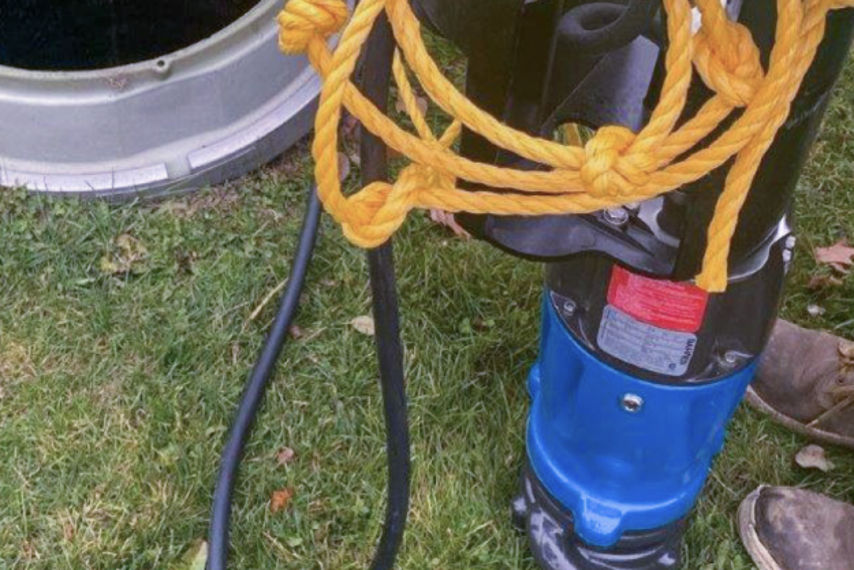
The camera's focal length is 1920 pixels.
Input: What's the camera's distance to the coiled yellow rope near [611, 152]? I need it in centimeters. Format: JSON
Output: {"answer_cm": 119}
Input: What's the depth to the blue pump housing? I need it in centimeters. Format: JSON
Output: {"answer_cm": 150}
Input: Estimate the real-world distance between the blue pump housing near [621, 436] and the rope knot near [728, 60]. I need it in centimeters. Format: JSON
Output: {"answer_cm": 41}
